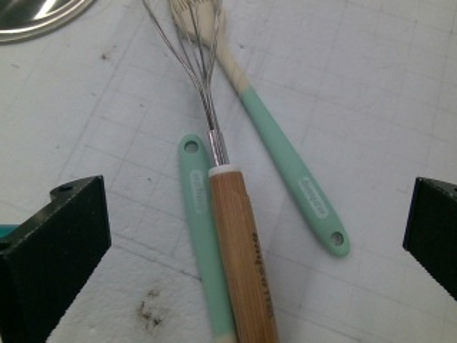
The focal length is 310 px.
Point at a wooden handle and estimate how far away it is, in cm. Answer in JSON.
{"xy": [237, 232], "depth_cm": 14.6}
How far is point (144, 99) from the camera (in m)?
0.191
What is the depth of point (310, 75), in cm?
19.6
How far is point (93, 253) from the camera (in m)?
0.085
